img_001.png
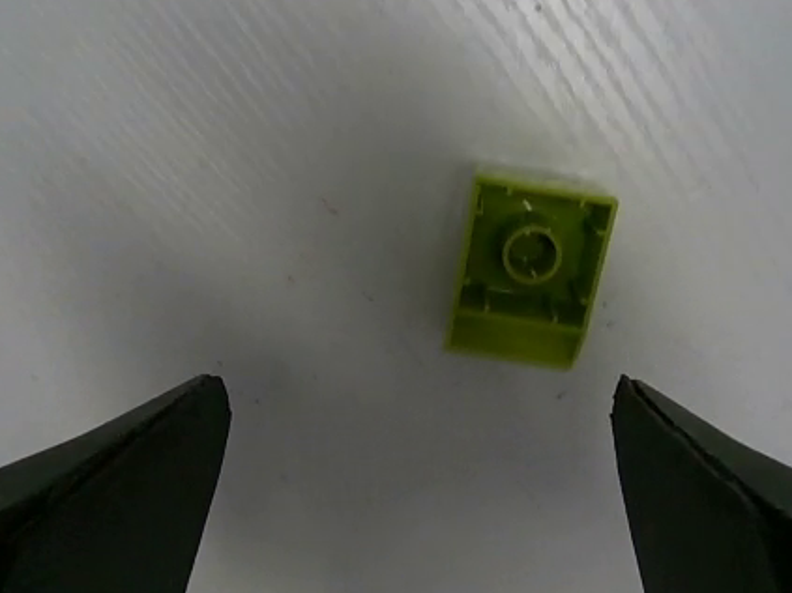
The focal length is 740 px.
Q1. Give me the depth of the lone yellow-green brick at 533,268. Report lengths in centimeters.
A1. 16.8 centimetres.

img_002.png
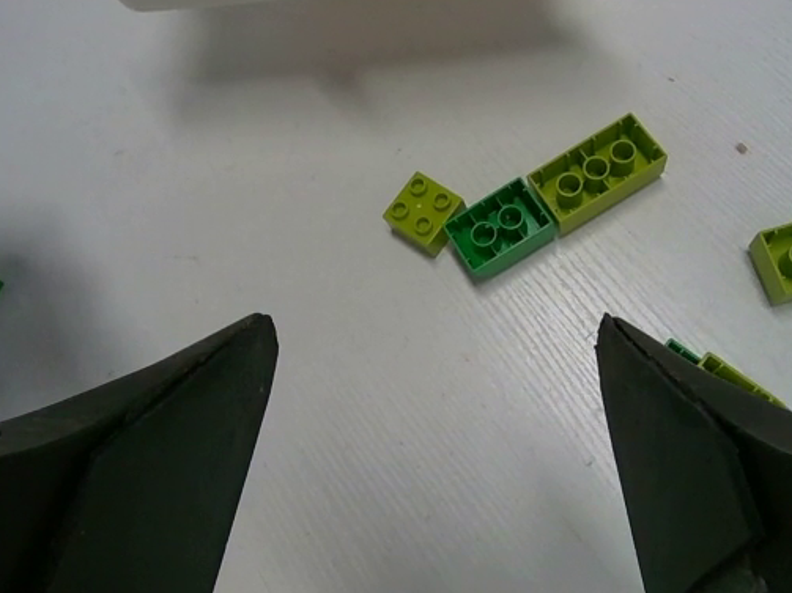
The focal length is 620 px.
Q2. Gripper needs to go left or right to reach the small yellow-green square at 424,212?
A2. Left.

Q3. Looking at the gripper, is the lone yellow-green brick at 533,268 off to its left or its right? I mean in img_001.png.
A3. Right.

